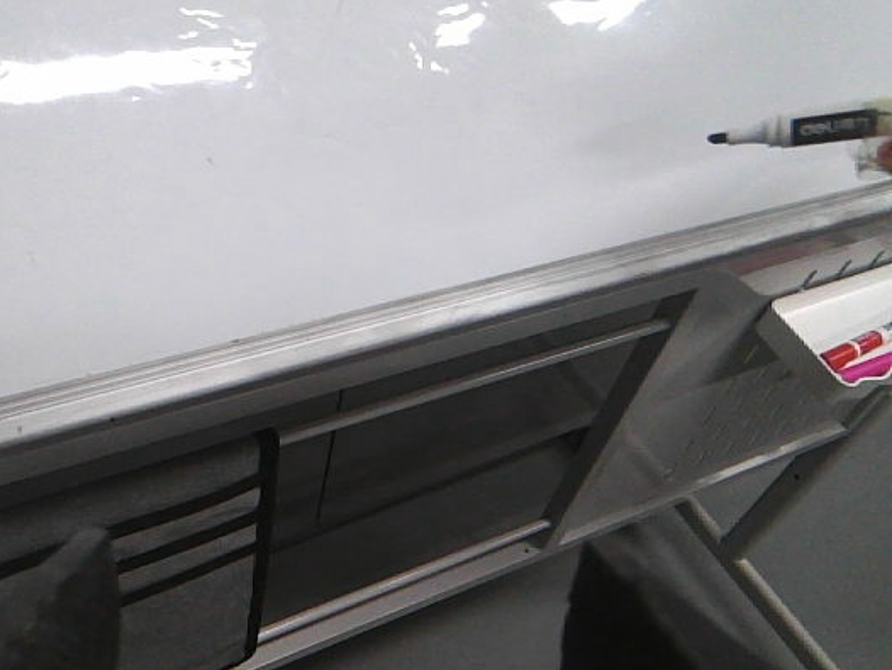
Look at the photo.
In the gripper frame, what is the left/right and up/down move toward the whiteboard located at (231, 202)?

left 0.044 metres / up 0.012 metres

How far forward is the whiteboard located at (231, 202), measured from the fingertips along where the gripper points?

0.237 metres

